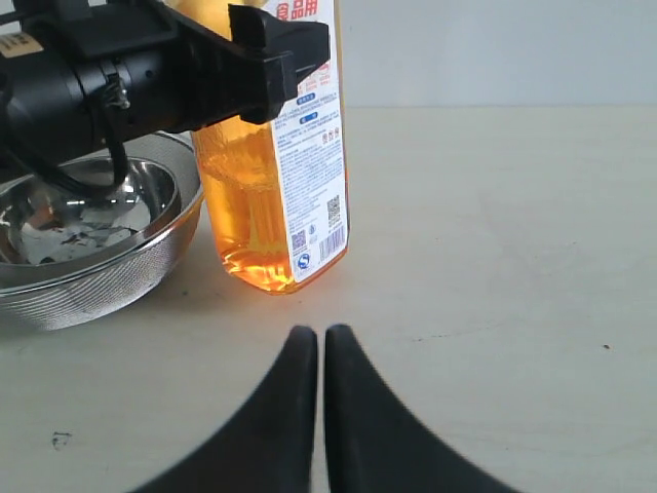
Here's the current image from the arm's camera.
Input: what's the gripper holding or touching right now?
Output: it isn't holding anything.
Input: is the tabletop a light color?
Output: yes, it's light
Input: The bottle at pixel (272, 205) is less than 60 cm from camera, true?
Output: yes
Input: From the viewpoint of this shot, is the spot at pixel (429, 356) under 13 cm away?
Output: no
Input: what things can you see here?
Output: black camera, bottle of orange liquid, metal strainer, metal bowl
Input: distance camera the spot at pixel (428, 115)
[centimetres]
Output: 63.6 cm
